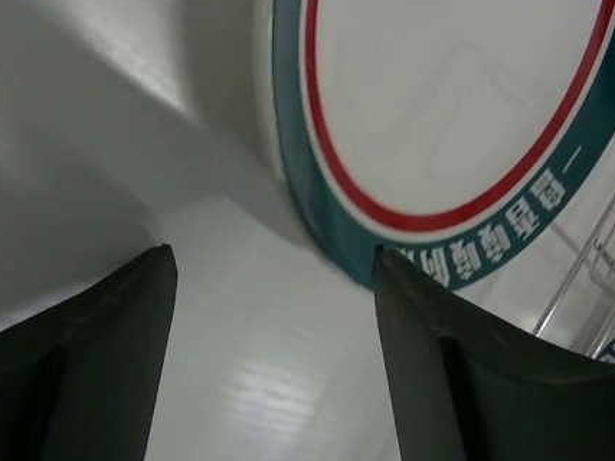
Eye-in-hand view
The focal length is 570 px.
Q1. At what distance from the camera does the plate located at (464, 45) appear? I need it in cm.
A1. 18.5cm

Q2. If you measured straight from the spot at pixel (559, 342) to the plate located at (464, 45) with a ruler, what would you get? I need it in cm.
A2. 25.5cm

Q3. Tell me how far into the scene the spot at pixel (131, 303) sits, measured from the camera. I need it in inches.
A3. 4.4in

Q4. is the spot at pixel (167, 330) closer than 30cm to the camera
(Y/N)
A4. Y

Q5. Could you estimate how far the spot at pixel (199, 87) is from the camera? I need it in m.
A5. 0.134m

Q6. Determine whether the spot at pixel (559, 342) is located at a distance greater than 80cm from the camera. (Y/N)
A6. N

